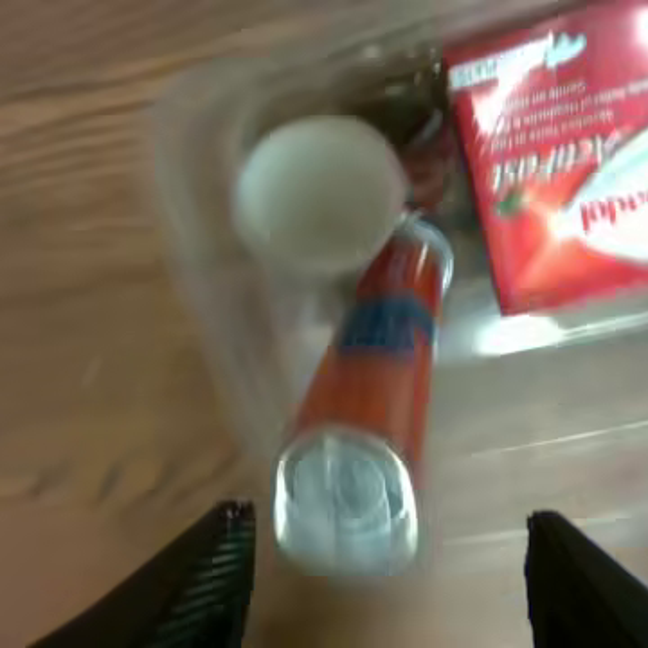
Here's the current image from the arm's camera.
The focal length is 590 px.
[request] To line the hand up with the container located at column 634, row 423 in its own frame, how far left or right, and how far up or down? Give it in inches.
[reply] It's 4.2 in to the right and 3.0 in down in the gripper's frame.
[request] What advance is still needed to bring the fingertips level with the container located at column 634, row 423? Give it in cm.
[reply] It's 13.8 cm.
